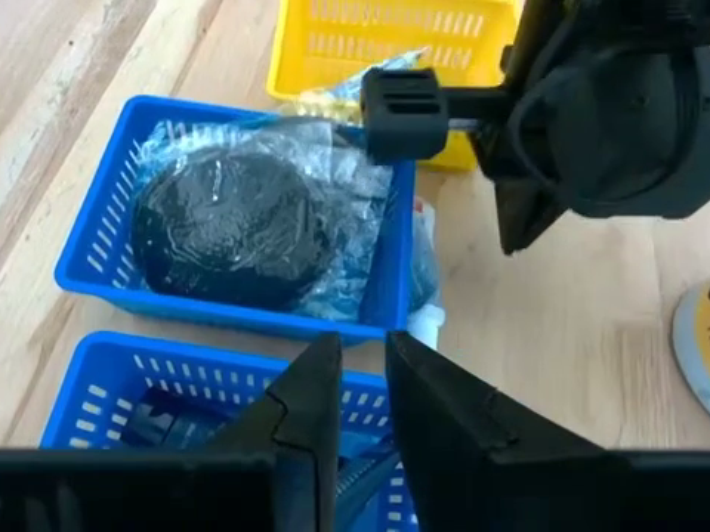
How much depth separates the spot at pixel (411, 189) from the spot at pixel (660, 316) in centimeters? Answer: 7.2 cm
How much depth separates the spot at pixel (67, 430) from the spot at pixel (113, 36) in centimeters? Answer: 17.5 cm
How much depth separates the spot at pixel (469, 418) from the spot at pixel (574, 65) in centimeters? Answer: 11.0 cm
